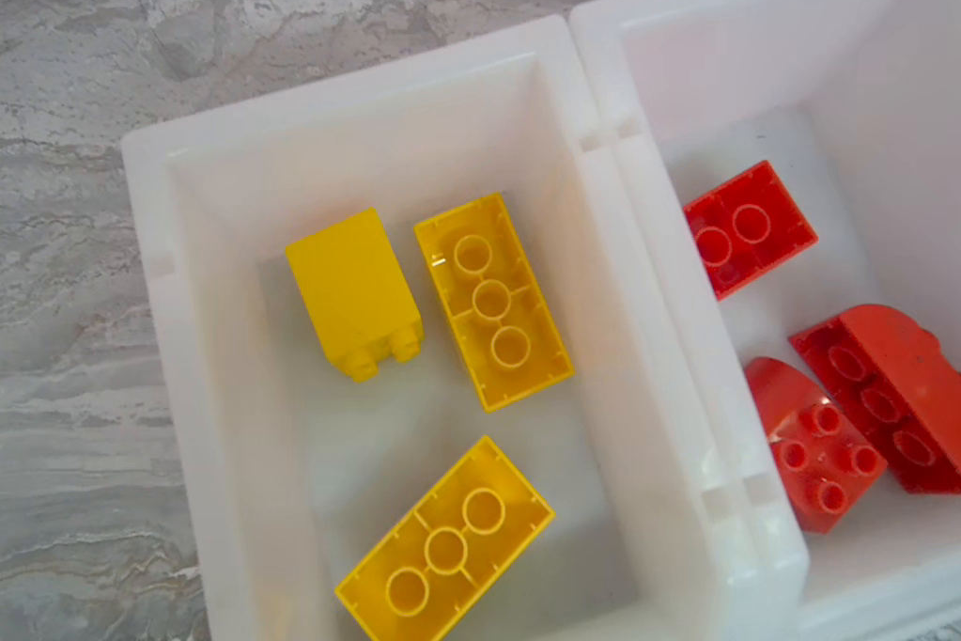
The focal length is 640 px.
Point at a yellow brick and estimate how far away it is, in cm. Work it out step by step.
Pixel: (431, 569)
Edge pixels: (368, 635), (521, 475)
Size in the image = √((521 - 368)² + (635 - 475)²) = 221 px
Actual size ≈ 6.4 cm
Depth = focal length · actual size / size in the image = 640 · 6.4 / 221 = 18.5 cm
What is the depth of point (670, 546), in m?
0.171
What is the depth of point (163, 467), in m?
0.223
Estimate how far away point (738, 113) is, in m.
0.239
